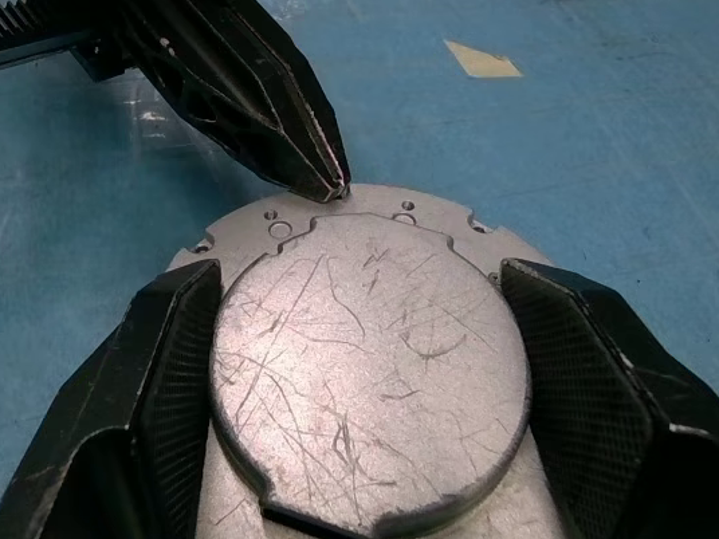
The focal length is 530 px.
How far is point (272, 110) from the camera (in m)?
0.11
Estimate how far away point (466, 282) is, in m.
0.10
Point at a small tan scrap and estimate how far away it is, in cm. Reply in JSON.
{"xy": [479, 59], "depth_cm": 23.8}
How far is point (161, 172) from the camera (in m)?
0.17
